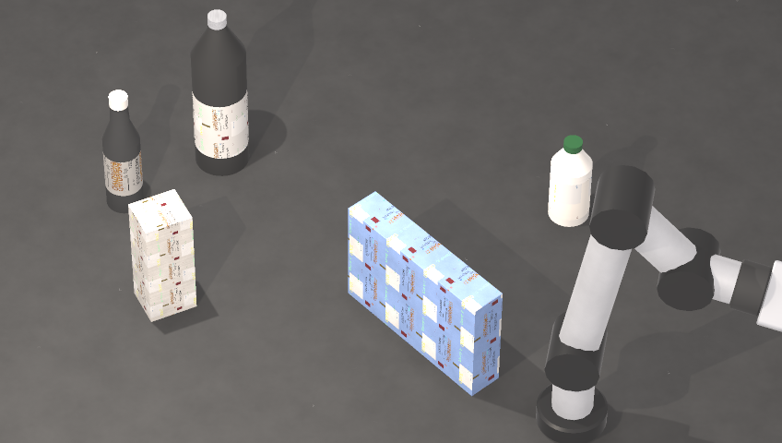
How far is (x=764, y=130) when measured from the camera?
5.457m

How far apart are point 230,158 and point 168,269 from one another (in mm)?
328

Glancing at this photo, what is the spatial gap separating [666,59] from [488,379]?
0.797 meters

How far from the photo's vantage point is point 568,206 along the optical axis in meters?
5.266

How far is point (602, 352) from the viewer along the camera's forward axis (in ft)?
16.055

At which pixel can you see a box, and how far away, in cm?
(424, 293), 500.1 cm

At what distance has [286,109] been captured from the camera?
5482 mm

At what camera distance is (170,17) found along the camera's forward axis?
563.5cm

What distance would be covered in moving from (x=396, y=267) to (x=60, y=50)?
86.3 cm

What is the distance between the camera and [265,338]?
512.7 centimetres

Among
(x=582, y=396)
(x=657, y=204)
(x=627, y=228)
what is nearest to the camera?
(x=627, y=228)

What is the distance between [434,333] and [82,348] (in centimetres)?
54.8

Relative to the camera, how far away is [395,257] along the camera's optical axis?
501.9cm

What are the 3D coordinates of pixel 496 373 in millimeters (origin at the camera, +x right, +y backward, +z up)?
(162, -5060, -232)

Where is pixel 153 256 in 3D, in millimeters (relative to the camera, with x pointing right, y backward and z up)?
(-362, -5046, -53)

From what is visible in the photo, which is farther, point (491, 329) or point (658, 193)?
point (658, 193)

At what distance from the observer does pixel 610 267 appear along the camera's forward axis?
4.721 metres

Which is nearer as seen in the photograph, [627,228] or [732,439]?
[627,228]
